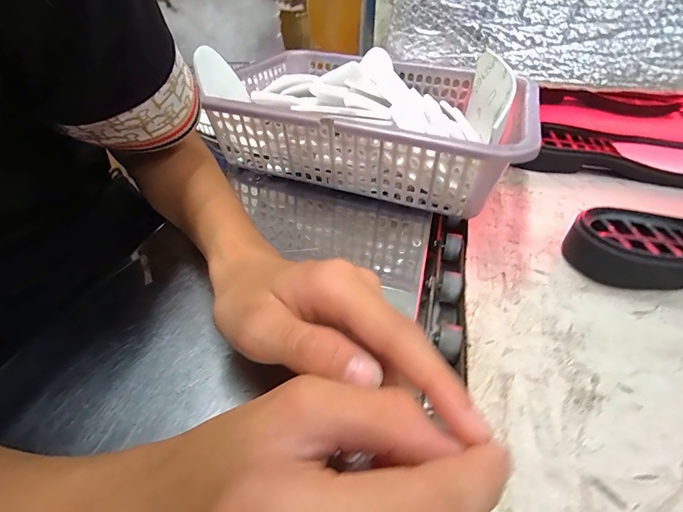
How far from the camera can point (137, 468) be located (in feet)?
0.402

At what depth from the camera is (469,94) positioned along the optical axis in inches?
17.11

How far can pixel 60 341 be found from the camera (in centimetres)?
27.4

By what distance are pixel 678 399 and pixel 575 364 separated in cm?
5.9

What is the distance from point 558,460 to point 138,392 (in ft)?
0.778

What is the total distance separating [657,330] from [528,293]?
3.63 inches

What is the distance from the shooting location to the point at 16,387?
23.8 cm

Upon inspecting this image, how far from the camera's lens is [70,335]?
0.918ft

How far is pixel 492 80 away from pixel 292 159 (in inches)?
9.29

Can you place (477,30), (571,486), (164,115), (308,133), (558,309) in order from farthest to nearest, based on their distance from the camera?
(477,30)
(308,133)
(558,309)
(164,115)
(571,486)

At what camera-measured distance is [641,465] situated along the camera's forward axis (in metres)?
0.193

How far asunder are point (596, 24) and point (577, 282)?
28.7 cm

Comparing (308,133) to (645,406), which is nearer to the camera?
(645,406)

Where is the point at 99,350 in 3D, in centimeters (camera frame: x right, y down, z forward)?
(-19.6, 7.7, 28.4)

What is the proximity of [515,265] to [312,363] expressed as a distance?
0.255 meters

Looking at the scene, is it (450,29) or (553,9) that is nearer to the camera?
(553,9)

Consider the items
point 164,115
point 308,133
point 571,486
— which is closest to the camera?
point 571,486

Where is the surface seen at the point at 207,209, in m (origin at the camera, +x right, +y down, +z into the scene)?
(-0.094, -0.033, 0.248)

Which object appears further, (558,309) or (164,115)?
(558,309)

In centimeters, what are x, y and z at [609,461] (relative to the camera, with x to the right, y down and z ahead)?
(14.9, 11.4, 19.5)

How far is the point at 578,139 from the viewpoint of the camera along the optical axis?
1.553 ft

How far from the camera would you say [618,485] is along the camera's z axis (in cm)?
18.6

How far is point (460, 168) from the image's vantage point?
28.1 cm
